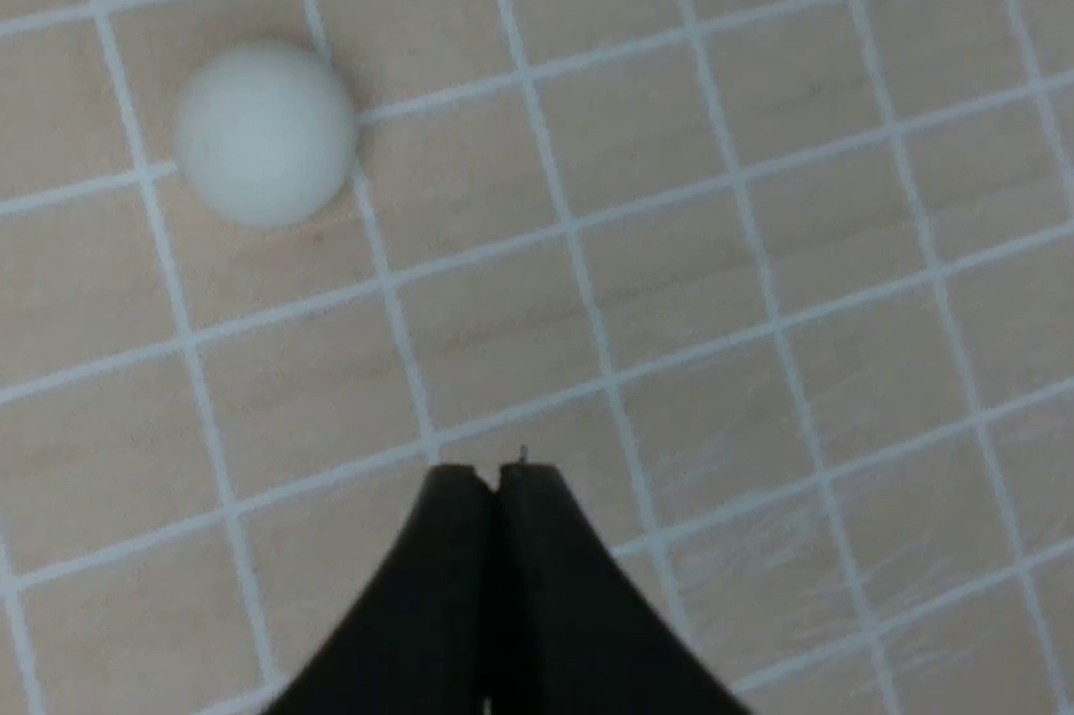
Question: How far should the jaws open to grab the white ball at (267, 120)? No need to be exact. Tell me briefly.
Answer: My estimate is 4 cm.

